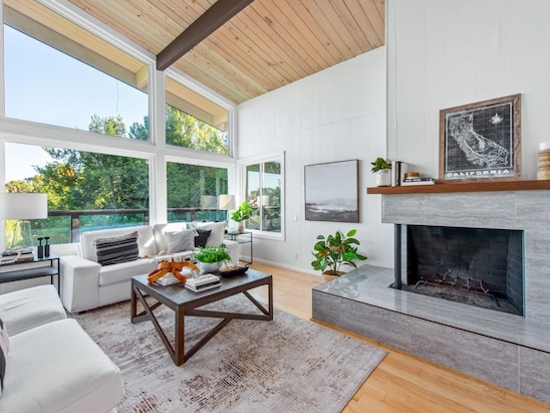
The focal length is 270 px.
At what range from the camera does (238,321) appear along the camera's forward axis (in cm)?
267

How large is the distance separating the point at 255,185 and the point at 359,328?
3.59m

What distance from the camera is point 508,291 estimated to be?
2.43m

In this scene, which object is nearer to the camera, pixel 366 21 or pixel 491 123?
pixel 491 123

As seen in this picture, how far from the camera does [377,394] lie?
5.61 feet

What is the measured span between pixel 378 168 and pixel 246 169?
324cm

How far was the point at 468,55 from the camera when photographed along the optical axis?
2454mm

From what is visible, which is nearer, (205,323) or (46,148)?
(205,323)

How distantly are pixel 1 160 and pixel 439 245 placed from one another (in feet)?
16.8

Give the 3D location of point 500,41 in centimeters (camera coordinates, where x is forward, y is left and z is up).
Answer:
(231, -194, 142)

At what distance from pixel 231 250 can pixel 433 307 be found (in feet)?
10.0

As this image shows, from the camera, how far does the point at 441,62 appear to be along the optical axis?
2.59m

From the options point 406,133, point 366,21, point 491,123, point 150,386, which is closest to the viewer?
point 150,386

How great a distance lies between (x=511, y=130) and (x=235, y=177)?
14.7ft

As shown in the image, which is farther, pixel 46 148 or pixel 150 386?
pixel 46 148

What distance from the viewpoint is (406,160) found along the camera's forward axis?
278 centimetres

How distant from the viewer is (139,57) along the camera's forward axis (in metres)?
4.33

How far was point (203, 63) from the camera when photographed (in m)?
4.59

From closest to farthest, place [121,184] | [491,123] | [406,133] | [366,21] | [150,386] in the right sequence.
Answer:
[150,386] < [491,123] < [406,133] < [366,21] < [121,184]

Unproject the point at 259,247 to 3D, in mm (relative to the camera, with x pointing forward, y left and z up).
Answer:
(5211, 311, -809)

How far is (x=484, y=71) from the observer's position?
2.39m

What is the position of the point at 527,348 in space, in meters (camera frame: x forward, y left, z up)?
(1.71, -1.61, -0.91)

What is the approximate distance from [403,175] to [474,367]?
1666mm
